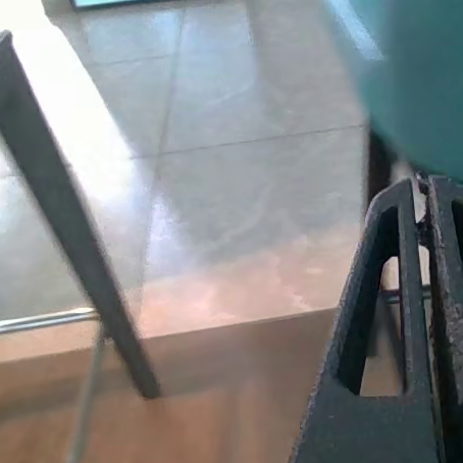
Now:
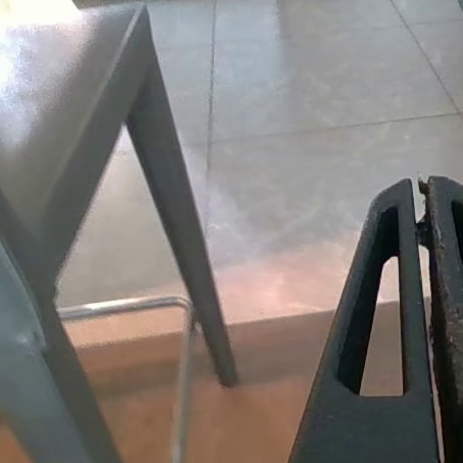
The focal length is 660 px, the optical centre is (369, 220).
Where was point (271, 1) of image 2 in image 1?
[239, 10]
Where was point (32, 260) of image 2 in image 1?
out of view
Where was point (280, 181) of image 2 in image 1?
[226, 191]
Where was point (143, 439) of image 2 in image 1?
[60, 452]
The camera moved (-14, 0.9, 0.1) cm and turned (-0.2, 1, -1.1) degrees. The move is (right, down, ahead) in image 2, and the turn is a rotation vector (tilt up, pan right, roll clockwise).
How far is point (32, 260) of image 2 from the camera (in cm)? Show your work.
Match in image 1: out of view, so can't triangulate
Depth by eye ≈ 33.2 cm
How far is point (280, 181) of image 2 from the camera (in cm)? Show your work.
Match in image 1: (226, 191)
Lens distortion: small
With the camera's turn undone = (226, 191) rotated by (0.2, -1, 1.1) degrees = (214, 186)
Shift in x = 214 − 280 = -66 px
Pixels from centre = 214 − 369 = -155 px
Depth = (focal length × move right − pixels from centre × move ahead) ÷ shift = (660 × (-14) − (-155) × 0.1) ÷ (-66) = (-9240 − (-15.5)) ÷ (-66) = -9224.5 ÷ (-66) = 139.8 cm
